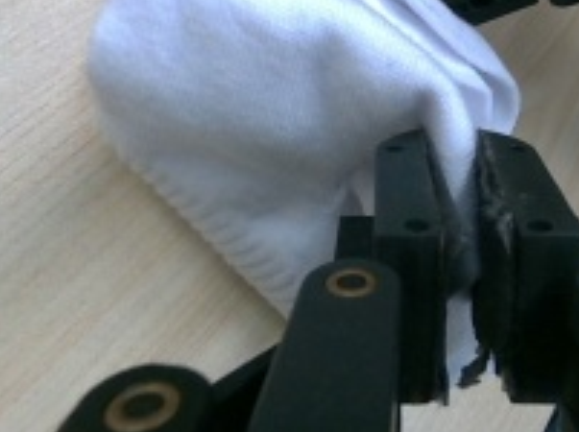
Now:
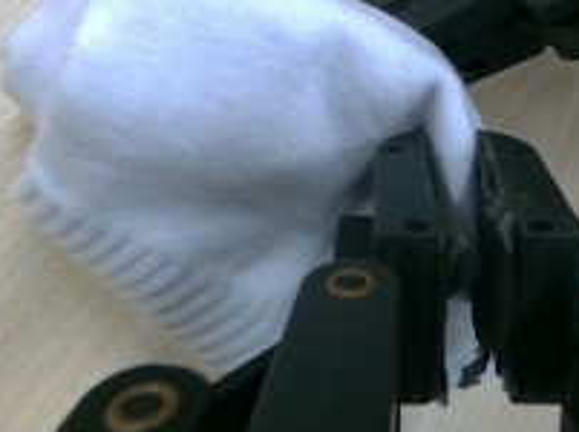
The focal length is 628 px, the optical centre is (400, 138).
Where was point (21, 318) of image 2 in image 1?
[53, 254]
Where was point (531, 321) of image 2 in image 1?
on the gripper
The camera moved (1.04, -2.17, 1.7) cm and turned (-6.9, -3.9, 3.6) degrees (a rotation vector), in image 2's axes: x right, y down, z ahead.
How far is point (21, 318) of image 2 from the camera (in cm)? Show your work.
Same point in image 1: (53, 254)
Lens distortion: small
With the camera's turn undone = (53, 254) rotated by (6.9, 3.9, -3.6) degrees = (117, 194)
Disparity in y = 194 - 318 = -124 px
Pixels from centre = 194 - 138 = 56 px
Depth = (focal length * move down - pixels from centre * move ahead) / disparity = (628 * (-2.17) - 56 * 1.7) / (-124) = (-1362.76 - 95.2) / (-124) = -1457.96 / (-124) = 11.8 cm
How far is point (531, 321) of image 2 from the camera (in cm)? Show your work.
Same point in image 1: it moves with the camera, so can't triangulate
Depth by eye ~ 7.4 cm
